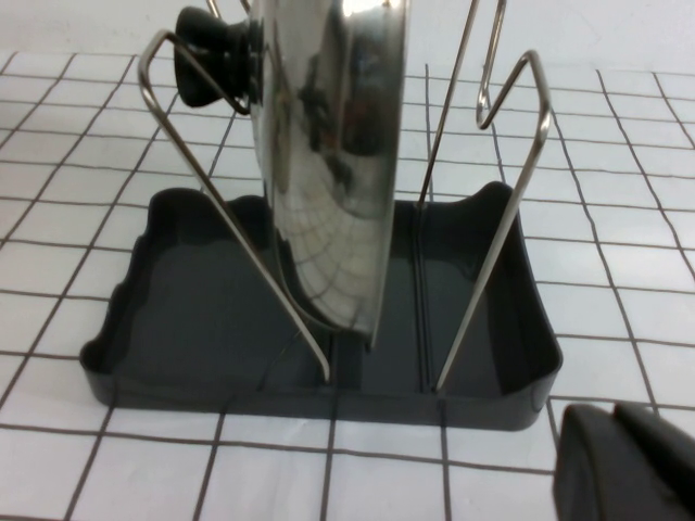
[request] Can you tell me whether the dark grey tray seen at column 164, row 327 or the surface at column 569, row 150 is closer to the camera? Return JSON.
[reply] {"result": "dark grey tray seen at column 164, row 327"}
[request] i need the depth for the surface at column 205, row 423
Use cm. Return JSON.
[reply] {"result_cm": 30.0}
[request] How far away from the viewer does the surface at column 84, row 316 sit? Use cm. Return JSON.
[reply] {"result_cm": 34.5}
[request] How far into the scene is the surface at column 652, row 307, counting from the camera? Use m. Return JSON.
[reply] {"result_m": 0.376}
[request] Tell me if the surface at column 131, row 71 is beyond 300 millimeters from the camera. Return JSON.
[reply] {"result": true}
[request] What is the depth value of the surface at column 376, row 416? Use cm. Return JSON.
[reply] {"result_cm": 30.6}
